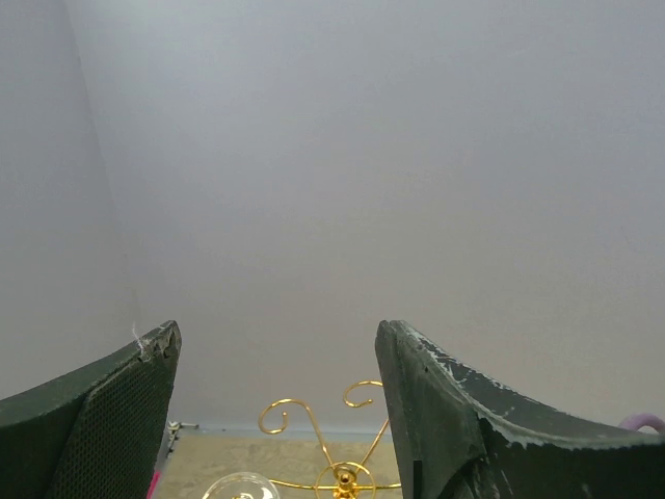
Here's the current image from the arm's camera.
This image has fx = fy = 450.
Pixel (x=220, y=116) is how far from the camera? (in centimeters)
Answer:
approximately 61.3 cm
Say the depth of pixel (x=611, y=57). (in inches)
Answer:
approximately 21.9 in
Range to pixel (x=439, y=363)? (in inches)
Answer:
approximately 4.3 in
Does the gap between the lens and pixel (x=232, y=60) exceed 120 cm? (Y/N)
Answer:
N
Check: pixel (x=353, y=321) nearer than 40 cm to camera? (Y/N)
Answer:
N
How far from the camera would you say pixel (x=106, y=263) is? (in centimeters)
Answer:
approximately 66.0 cm
